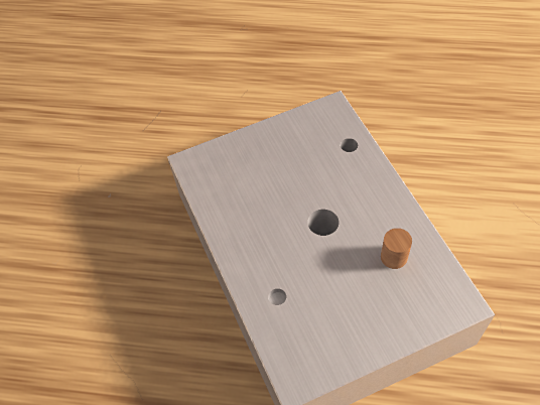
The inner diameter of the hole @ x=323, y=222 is 12 millimeters.
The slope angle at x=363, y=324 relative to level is 0°.
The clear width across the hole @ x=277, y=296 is 7 millimeters.
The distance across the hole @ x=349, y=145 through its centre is 8 millimeters.
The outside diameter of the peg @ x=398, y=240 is 10 millimeters.
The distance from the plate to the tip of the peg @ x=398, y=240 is 13 millimeters.
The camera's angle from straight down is 34°.
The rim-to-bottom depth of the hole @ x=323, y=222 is 19 millimeters.
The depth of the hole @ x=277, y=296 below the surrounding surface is 3 millimeters.
